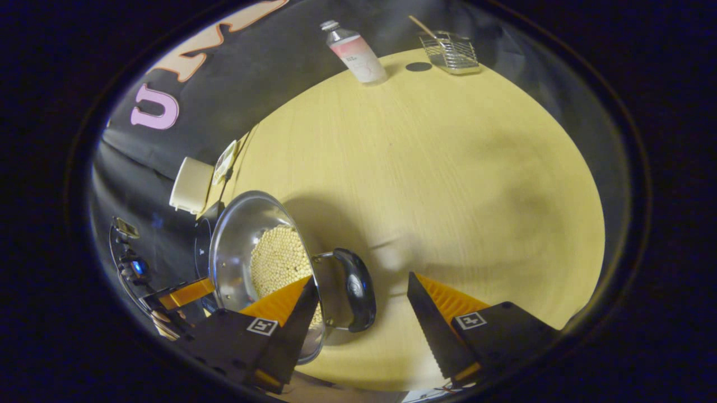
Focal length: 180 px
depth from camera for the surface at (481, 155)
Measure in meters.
0.169
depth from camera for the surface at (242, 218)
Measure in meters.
0.261
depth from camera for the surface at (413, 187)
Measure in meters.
0.200
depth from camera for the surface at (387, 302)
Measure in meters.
0.175
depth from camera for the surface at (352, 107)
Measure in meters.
0.289
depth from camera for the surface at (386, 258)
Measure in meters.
0.192
